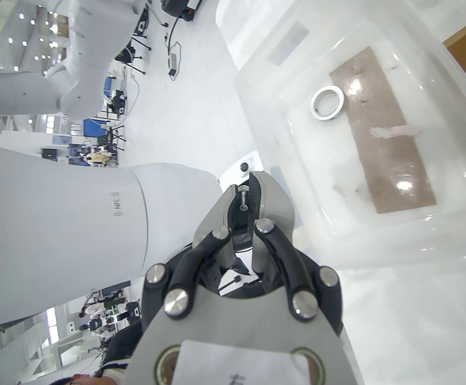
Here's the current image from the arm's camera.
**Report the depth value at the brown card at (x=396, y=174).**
~8.2 inches

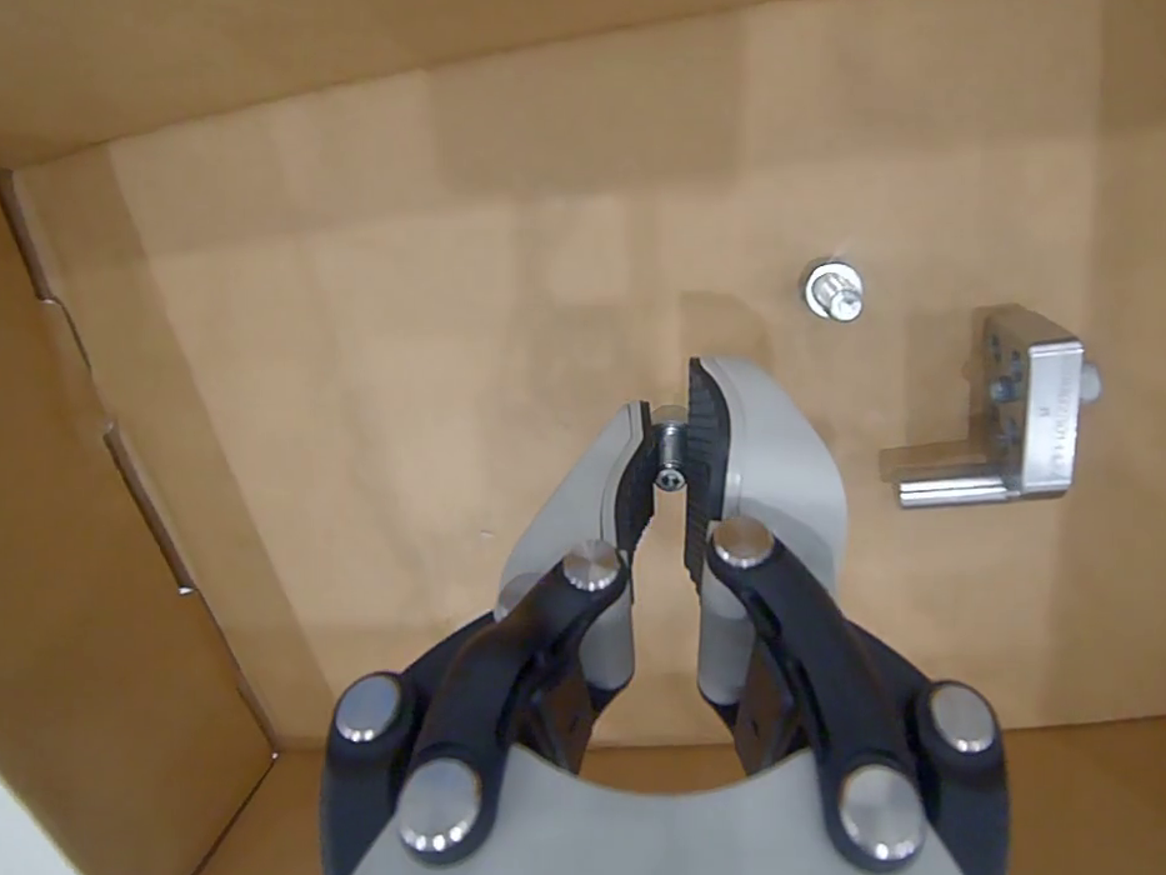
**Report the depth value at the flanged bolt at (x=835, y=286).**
~5.1 inches

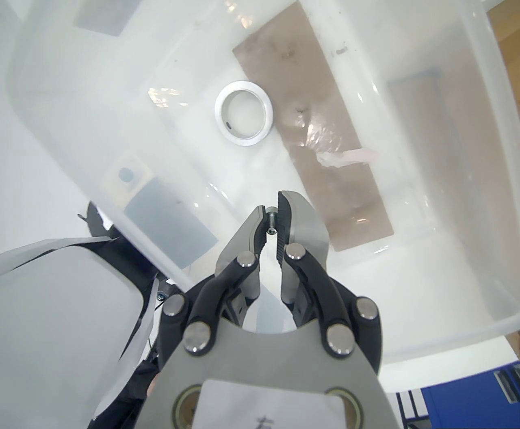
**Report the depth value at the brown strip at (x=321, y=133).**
~6.6 inches

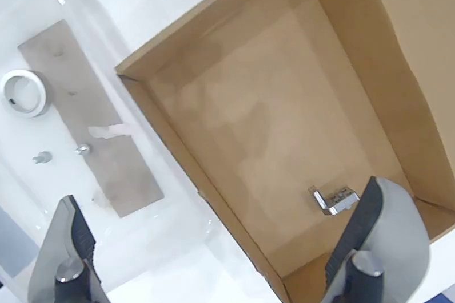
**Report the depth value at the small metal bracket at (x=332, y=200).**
~12.6 inches

